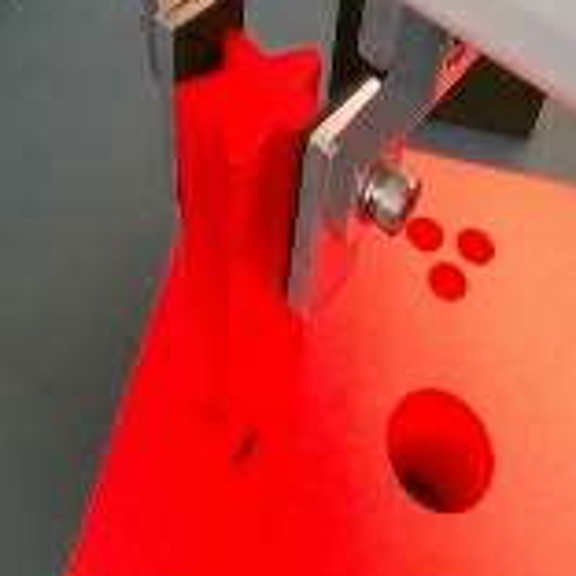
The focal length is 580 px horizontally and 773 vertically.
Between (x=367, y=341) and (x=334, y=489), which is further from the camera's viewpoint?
(x=367, y=341)

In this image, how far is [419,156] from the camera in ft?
0.883

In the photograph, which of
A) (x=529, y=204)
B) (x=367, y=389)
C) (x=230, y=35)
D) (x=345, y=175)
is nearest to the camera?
(x=345, y=175)

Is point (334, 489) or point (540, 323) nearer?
point (334, 489)

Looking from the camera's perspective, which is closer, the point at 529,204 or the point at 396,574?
the point at 396,574

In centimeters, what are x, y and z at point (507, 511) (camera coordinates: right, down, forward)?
(7.0, 5.4, 19.0)

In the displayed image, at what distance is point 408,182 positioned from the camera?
0.112 m

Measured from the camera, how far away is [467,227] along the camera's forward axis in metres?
0.250

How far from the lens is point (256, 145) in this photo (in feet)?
0.397

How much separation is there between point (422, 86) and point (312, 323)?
120 mm

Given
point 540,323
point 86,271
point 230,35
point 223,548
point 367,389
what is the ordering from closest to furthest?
point 230,35 → point 223,548 → point 367,389 → point 540,323 → point 86,271

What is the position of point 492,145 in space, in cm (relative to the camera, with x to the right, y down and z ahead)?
(11.7, -6.1, 35.3)

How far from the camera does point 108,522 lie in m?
0.176

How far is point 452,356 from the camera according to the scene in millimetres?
218

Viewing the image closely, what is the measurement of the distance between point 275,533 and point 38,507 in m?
0.110

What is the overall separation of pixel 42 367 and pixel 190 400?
10.3cm

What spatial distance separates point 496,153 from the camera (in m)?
0.351

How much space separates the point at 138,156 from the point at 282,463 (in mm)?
193

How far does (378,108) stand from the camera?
11.4 centimetres

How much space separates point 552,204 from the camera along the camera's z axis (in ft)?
0.849

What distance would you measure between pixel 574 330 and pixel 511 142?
0.493 feet

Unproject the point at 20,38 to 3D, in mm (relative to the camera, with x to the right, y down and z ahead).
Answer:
(-182, -127, 381)

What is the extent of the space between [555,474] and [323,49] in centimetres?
26.0
